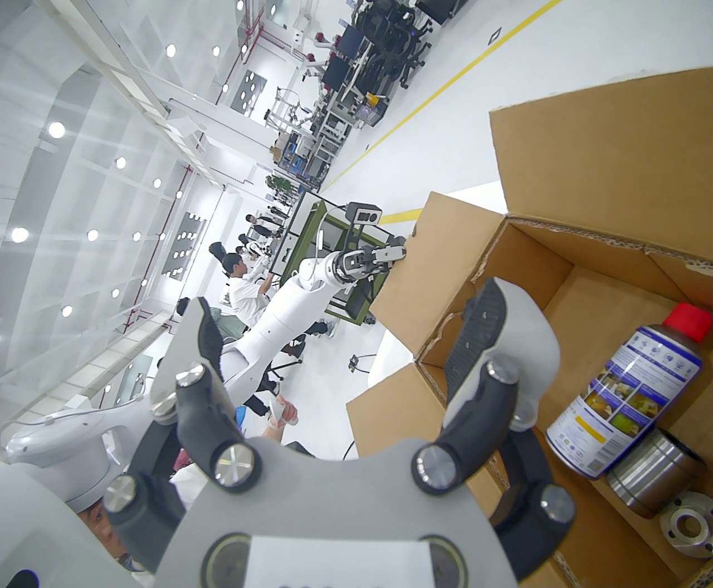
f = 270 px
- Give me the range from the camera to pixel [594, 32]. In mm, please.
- 1180 millimetres
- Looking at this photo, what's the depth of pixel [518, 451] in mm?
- 73 millimetres
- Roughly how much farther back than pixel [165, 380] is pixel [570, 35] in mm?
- 1243 millimetres
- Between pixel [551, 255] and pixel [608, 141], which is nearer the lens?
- pixel [608, 141]
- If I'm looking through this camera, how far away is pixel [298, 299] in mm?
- 604 millimetres
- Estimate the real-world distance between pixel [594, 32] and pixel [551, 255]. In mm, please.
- 1857 millimetres
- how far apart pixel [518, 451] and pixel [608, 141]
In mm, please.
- 241 millimetres
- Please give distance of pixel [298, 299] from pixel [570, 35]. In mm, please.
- 2147 millimetres
